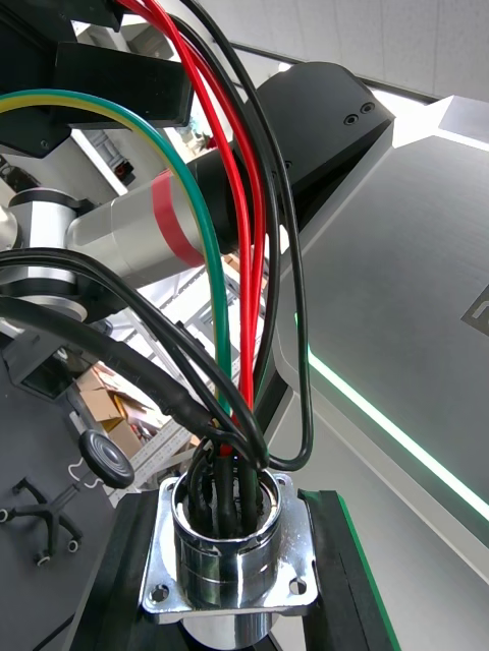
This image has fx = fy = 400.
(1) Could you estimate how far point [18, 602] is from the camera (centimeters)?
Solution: Roughly 156.0cm
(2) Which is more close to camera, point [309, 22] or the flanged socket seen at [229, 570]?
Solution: The flanged socket seen at [229, 570]
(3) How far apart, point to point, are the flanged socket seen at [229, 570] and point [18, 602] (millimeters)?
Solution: Roughly 2012mm
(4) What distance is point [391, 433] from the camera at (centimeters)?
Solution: Roughly 15.2cm
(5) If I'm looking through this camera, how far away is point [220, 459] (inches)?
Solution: Roughly 3.8in
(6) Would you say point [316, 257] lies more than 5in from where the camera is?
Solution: Yes
